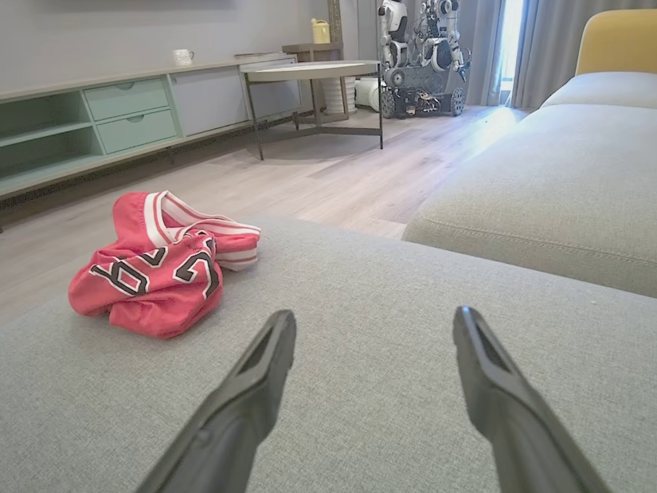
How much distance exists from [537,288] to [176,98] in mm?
2330

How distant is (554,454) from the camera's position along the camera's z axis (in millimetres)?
60

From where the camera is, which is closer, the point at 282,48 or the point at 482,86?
the point at 282,48

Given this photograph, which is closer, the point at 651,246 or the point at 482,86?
the point at 651,246

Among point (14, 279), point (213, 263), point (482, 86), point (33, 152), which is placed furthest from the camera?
point (482, 86)

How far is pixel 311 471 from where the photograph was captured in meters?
0.220

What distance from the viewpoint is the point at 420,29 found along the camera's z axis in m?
3.327

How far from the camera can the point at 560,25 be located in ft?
9.936

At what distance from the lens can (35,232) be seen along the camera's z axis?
1.716m

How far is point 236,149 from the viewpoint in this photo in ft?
8.943

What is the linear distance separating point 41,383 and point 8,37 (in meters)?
2.208

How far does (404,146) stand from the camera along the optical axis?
2.443 meters

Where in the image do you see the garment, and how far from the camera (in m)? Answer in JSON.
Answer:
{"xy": [161, 271], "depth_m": 0.371}

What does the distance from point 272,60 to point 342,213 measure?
1718 mm

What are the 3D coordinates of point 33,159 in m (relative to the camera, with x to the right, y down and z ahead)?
(-1.390, -0.405, 2.014)

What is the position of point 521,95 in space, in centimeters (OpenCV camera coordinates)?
(165.6, -129.7, 335.6)

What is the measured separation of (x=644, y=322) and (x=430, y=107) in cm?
323.7

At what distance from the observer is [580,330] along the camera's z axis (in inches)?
11.60
